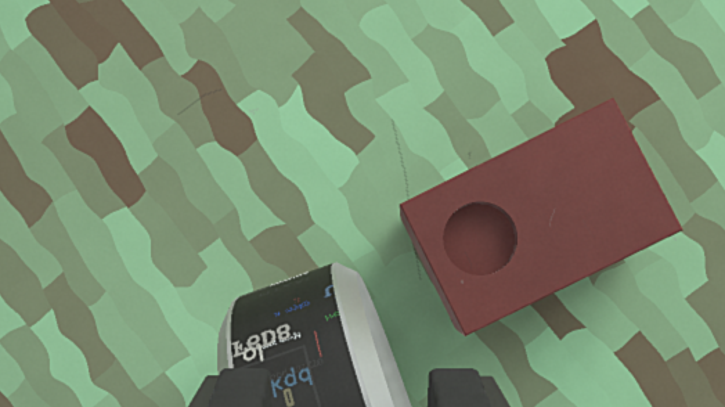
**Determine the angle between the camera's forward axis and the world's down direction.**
approx. 7 deg

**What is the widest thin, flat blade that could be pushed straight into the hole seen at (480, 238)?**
approx. 19 mm

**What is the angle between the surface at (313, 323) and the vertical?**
approx. 47 deg

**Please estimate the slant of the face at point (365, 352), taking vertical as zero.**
approx. 37 deg

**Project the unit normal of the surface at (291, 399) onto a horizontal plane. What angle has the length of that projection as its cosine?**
approx. 69 deg

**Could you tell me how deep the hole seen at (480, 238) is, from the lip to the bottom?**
approx. 5 mm

